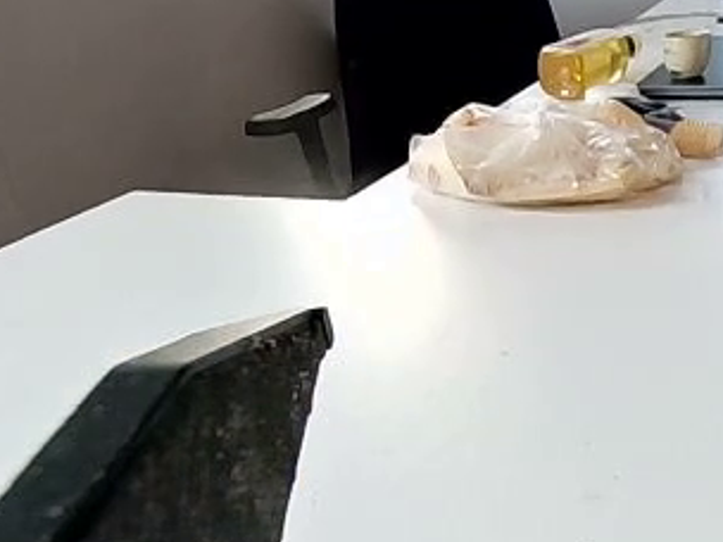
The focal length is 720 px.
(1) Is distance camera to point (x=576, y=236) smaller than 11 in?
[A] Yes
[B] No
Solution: [B] No
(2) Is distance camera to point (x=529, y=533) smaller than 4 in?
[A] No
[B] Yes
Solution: [A] No
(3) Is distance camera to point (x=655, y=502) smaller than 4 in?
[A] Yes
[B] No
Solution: [B] No
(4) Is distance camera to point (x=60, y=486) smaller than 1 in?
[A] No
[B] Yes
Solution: [A] No
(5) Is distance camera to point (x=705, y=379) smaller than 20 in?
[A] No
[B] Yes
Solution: [B] Yes
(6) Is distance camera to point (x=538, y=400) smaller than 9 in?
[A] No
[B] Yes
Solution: [A] No
